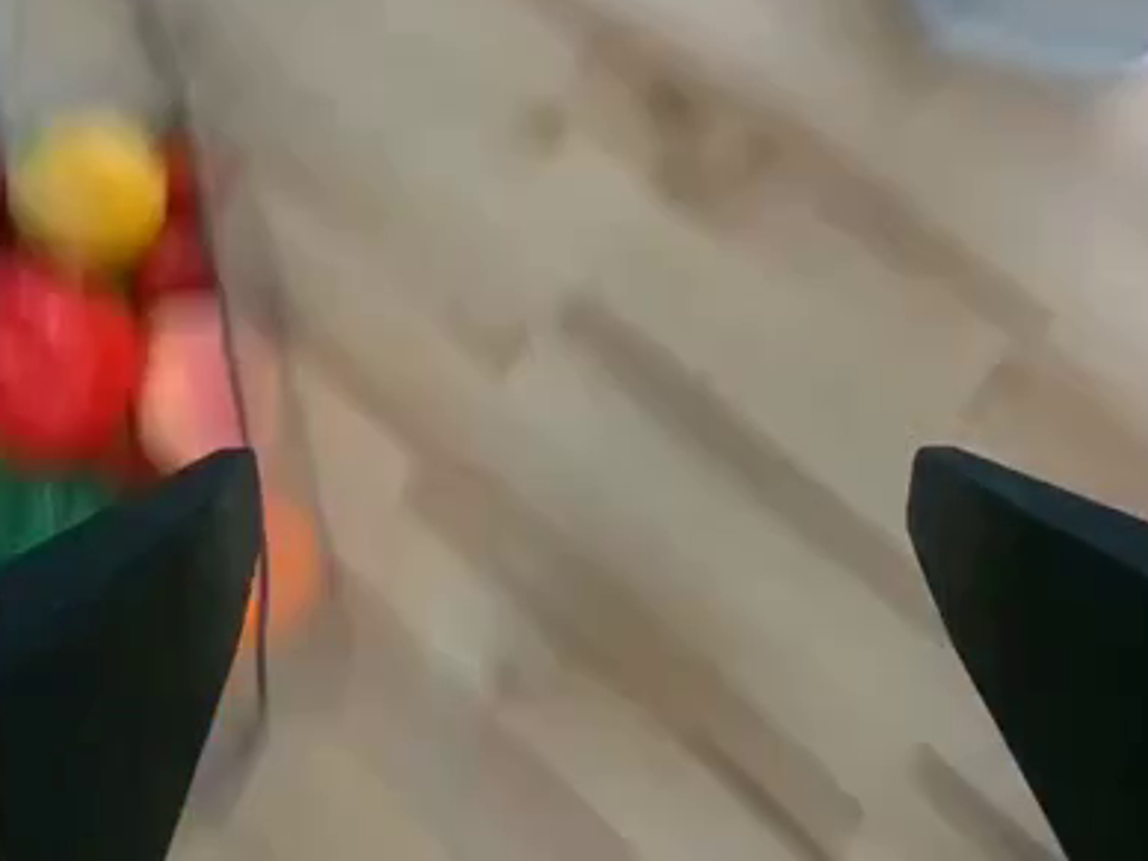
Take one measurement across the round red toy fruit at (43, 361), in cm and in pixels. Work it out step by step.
True span ≈ 5.7 cm
Opposite edges: (6, 456), (75, 283)
Span in the image = √((75 − 6)² + (456 − 283)²) = 186 px
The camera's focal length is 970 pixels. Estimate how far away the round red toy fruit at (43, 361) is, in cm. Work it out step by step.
Distance from the camera = focal length × true span ÷ span in the image = 970 × 5.7 ÷ 186 = 29.7 cm
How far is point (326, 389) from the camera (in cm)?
35.7
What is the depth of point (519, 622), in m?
0.330
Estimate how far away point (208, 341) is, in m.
0.319
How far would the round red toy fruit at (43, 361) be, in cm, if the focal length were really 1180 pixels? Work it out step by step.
Distance from the camera = focal length × true span ÷ span in the image = 1180 × 5.7 ÷ 186 = 36.2 cm
